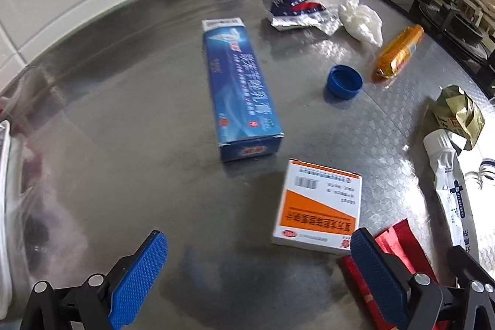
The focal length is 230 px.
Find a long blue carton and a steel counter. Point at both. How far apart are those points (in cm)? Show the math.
Long blue carton: pixel (240, 87), depth ≈ 15.2 cm
Steel counter: pixel (130, 153), depth ≈ 16.1 cm
Gap across the image ≈ 10.0 cm
Depth gap = 16.1 - 15.2 = 0.9 cm
Straight-line distance = √(gap across the image² + depth gap²) = √(10.0² + 0.9²) = 10.0 cm
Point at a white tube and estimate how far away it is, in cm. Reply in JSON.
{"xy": [453, 189], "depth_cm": 14.2}
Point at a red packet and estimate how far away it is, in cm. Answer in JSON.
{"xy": [417, 252], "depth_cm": 11.9}
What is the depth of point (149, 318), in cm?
11.2
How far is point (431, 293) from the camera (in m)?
0.053
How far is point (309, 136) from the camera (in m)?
0.170
